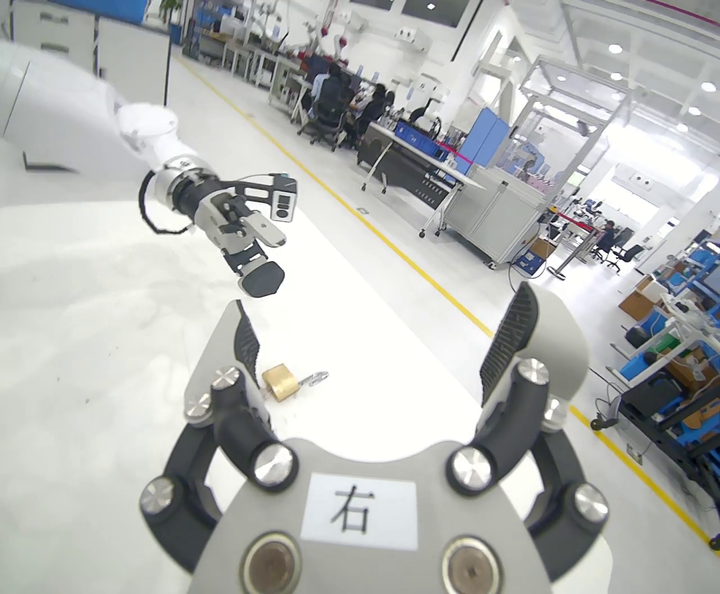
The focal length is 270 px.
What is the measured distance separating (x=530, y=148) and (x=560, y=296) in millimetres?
1877

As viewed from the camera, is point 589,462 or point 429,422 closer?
point 429,422

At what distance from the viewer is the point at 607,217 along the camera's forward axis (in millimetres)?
5157

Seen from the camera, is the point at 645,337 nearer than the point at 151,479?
No

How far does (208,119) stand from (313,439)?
4.395 meters

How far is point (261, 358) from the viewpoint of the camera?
15.25 inches

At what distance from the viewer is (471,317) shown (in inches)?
83.74

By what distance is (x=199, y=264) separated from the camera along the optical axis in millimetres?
479

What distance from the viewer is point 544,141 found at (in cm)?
274.2

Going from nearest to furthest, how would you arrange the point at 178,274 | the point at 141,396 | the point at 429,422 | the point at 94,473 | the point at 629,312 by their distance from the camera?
1. the point at 94,473
2. the point at 141,396
3. the point at 429,422
4. the point at 178,274
5. the point at 629,312

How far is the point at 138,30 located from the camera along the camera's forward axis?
1504mm

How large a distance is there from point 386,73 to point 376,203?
4.985 meters

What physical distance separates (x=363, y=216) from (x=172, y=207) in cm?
259.4

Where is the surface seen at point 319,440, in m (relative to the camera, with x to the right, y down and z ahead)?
(-0.054, 0.202, 0.329)

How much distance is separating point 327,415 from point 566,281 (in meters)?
4.736

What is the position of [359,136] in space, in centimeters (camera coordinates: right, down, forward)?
(-4.8, -264.0, 484.3)

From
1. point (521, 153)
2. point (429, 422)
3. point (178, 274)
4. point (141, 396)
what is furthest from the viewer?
point (521, 153)

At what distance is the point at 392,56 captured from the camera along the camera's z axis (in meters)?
6.076

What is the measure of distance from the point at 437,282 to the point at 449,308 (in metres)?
0.319

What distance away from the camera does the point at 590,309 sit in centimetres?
340.3

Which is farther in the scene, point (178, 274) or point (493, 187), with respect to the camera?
point (493, 187)

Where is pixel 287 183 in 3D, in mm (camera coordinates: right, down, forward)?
(-111, -144, 390)

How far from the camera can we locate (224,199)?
0.318 metres
